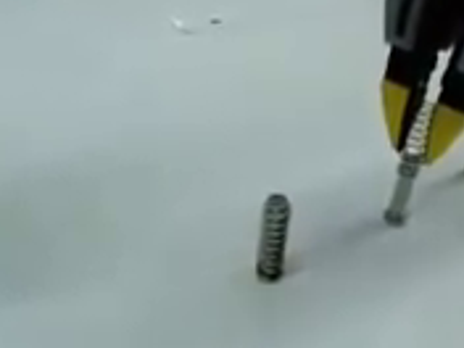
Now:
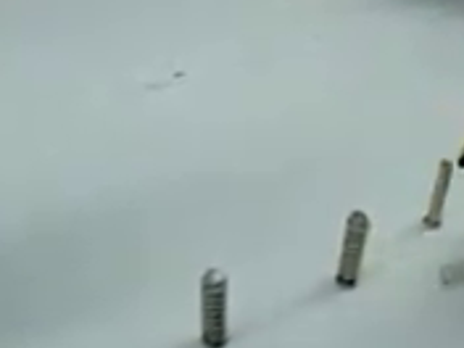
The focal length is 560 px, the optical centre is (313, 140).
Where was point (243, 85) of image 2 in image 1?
[282, 35]
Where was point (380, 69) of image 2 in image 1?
hidden
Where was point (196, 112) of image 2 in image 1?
[236, 57]
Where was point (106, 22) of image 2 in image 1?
out of view
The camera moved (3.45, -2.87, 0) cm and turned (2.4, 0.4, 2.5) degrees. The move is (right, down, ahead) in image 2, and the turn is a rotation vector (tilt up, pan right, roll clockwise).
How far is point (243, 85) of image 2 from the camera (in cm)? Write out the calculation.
Match in image 1: (282, 35)
Lens distortion: small
Corrected for the turn = (282, 35) rotated by (-2.4, -0.4, -2.5) degrees = (274, 61)
Shift in x = 274 - 243 = 31 px
Pixels from centre = 274 - 313 = -39 px
Depth = (focal length · move right - pixels from centre · move ahead) / shift = (560 · 3.45 - (-39) · 0) / 31 = (1932 - 0) / 31 = 1932 / 31 = 62.3 cm
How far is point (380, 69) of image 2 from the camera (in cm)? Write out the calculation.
Match in image 1: hidden, so can't triangulate
Estimated depth ≈ 70.9 cm
